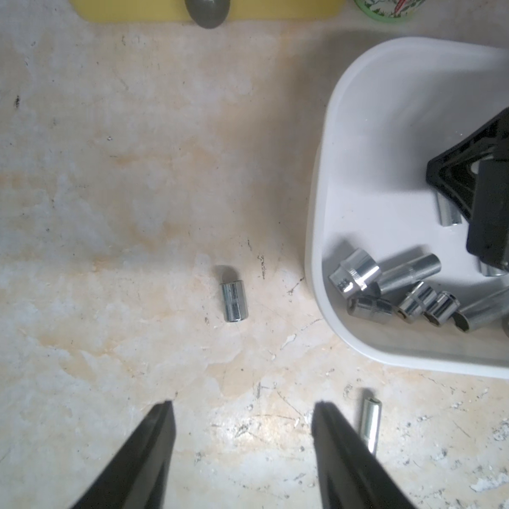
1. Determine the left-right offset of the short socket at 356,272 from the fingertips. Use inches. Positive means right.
+2.8
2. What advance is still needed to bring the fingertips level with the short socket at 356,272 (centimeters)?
10.2
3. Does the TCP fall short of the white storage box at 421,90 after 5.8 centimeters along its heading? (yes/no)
yes
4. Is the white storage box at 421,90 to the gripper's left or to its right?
right
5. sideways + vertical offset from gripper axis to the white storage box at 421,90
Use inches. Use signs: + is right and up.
[+4.3, +3.7]
